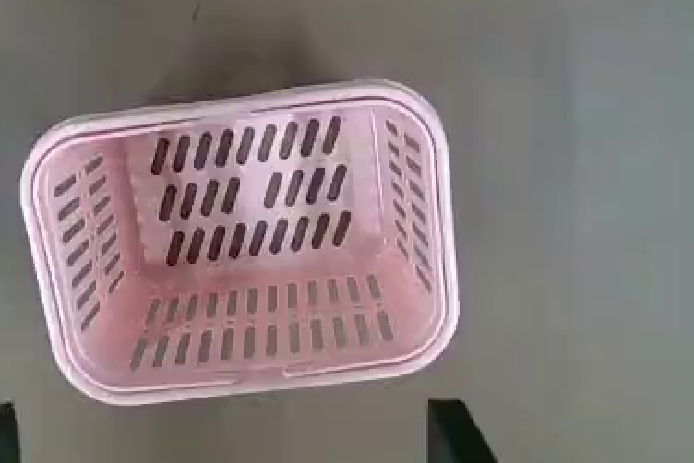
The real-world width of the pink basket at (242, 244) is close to twenty-seven centimetres.
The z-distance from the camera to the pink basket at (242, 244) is sixty-two centimetres.
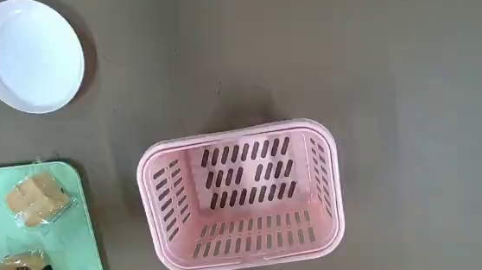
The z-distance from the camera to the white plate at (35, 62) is fifty-eight centimetres.
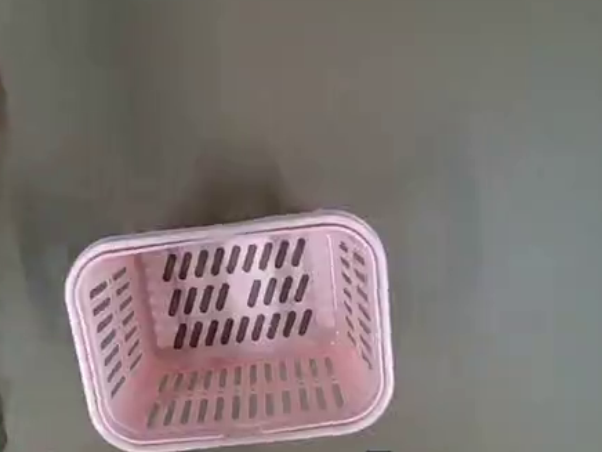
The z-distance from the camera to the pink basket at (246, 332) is sixty-two centimetres.
